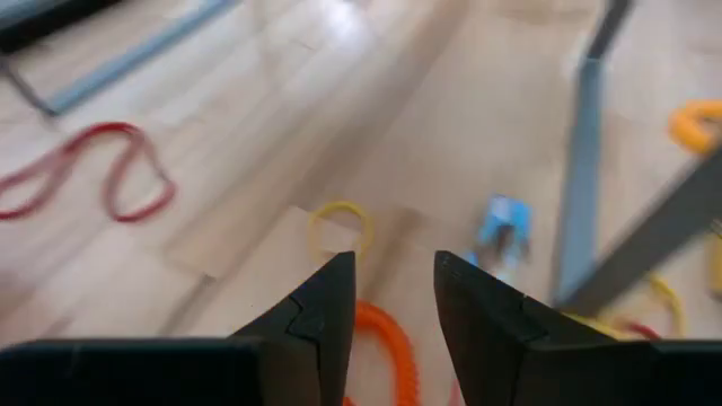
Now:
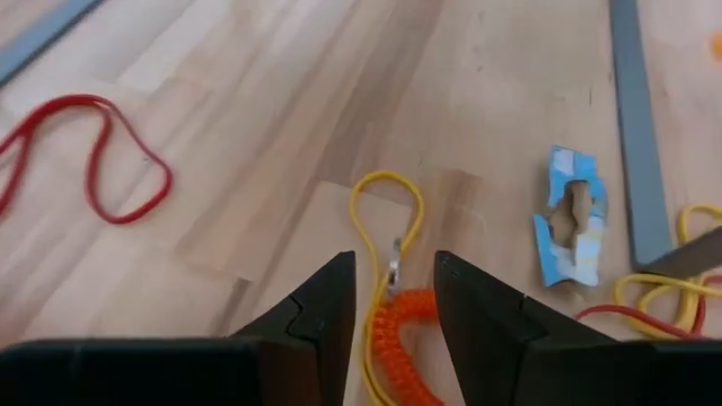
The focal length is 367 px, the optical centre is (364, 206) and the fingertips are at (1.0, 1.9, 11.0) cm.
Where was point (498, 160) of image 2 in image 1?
[444, 203]
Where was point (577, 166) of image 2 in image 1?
[511, 213]
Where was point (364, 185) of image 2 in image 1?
[325, 212]
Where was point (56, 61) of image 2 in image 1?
[108, 96]
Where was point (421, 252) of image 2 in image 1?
[361, 271]
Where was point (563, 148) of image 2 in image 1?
[502, 196]
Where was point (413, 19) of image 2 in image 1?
[400, 83]
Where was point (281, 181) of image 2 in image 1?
[258, 202]
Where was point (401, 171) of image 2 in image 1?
[358, 204]
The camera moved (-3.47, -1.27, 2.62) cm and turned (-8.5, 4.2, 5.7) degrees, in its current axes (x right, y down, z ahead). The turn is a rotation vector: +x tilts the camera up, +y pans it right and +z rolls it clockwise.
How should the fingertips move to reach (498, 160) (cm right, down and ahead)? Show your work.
Match in image 1: (444, 203)
Lens distortion: small
Without the rotation = (444, 203) rotated by (8.5, -4.2, -5.7) degrees = (414, 142)
Shift in x = 414 - 498 = -84 px
Pixels from centre = 414 - 364 = 50 px
Depth = (focal length × move right - pixels from centre × move ahead) / shift = (367 × (-3.47) - 50 × 2.62) / (-84) = (-1273.49 - 131) / (-84) = -1404.49 / (-84) = 16.7 cm
Right of the camera = (x - centre x) × depth / focal length = (498 - 364) × 16.7 / 367 = 6.1 cm
Down from the camera = (y - centre y) × depth / focal length = (160 - 206) × 16.7 / 367 = -2.1 cm
From the fingertips = (right, down, depth) - fingertips = (6.1, -2.1, 16.7) - (1.0, 1.9, 11.0) = (5.1, -4.0, 5.7) cm
Would closing now pinch that exact spot? no
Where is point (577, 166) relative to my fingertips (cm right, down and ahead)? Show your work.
Match in image 1: (511, 213)
Lens distortion: small
Without the rotation = (511, 213) rotated by (8.5, -4.2, -5.7) degrees = (479, 146)
Shift in x = 479 - 577 = -98 px
Pixels from centre = 479 - 364 = 115 px
Depth = (focal length × move right - pixels from centre × move ahead) / shift = (367 × (-3.47) - 115 × 2.62) / (-98) = (-1273.49 - 301.3) / (-98) = -1574.79 / (-98) = 16.1 cm
Right of the camera = (x - centre x) × depth / focal length = (577 - 364) × 16.1 / 367 = 9.3 cm
Down from the camera = (y - centre y) × depth / focal length = (166 - 206) × 16.1 / 367 = -1.8 cm
From the fingertips = (right, down, depth) - fingertips = (9.3, -1.8, 16.1) - (1.0, 1.9, 11.0) = (8.3, -3.7, 5.1) cm
Would closing now pinch that exact spot? no
